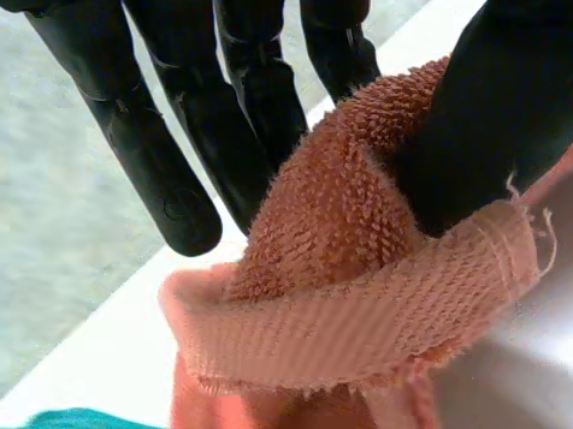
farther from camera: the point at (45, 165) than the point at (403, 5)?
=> No
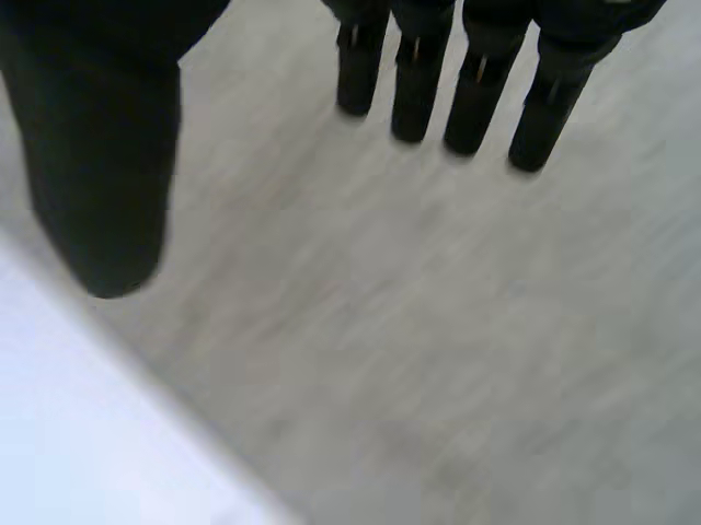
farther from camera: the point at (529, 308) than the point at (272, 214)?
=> No
